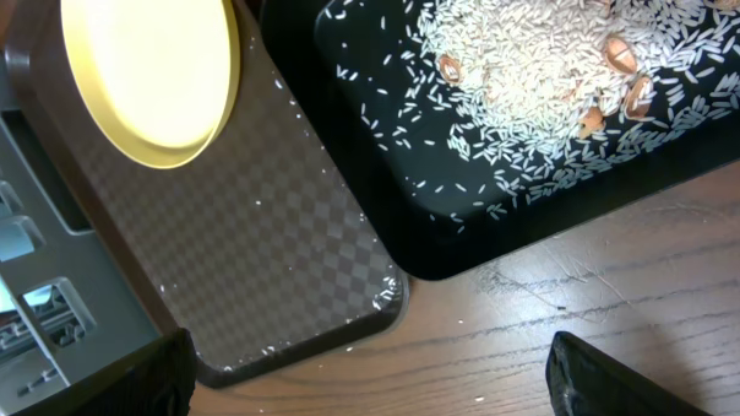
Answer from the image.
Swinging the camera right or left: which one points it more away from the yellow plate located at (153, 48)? right
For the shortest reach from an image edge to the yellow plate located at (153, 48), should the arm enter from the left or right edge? left
